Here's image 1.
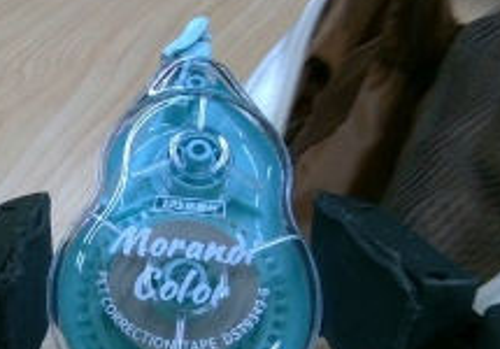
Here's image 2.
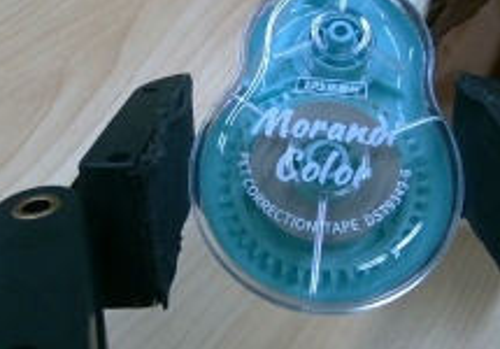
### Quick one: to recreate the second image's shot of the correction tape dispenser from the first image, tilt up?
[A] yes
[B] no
[B] no

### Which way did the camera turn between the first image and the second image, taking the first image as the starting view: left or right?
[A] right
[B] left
[B] left

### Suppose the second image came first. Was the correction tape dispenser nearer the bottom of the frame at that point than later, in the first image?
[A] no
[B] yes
[A] no

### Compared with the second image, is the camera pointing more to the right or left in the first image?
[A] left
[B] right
[B] right

